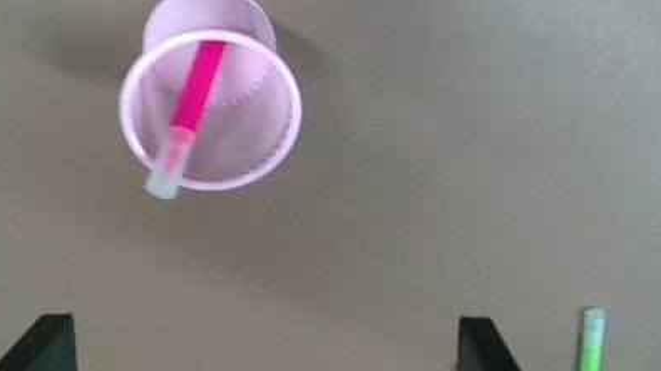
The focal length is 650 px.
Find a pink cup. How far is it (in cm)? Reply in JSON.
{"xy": [248, 131], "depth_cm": 38.4}
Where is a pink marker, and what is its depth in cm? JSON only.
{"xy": [163, 181], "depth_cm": 32.9}
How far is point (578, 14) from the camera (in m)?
0.438
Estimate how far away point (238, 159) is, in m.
0.363
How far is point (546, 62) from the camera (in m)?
0.452
